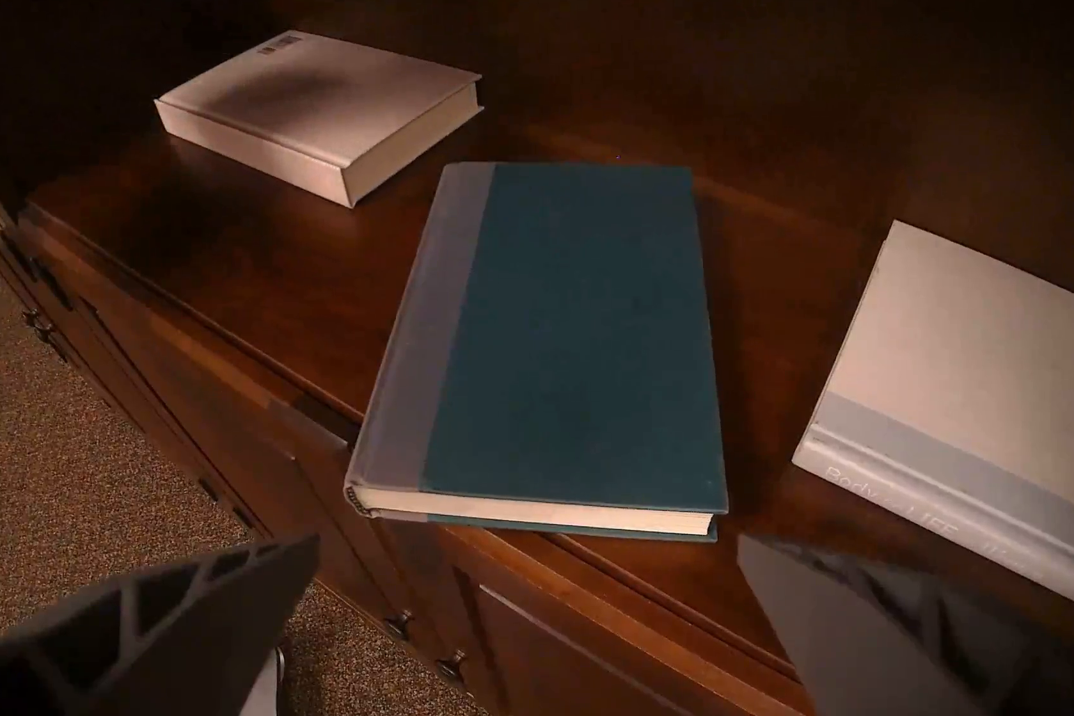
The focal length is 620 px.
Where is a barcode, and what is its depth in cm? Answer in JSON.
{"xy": [281, 43], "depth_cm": 55.0}
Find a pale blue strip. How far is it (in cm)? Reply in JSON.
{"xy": [1034, 496], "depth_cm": 25.2}
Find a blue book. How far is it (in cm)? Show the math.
Pixel: (571, 331)
Opposite edges: (391, 334), (713, 356)
Apparent size = √((713 - 391)² + (356 - 334)²) = 323 px
True size ≈ 15.9 cm
Distance = focal length · true size / apparent size = 620 · 15.9 / 323 = 30.5 cm
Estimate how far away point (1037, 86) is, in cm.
27.5
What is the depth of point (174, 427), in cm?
67.8
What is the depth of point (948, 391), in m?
0.289
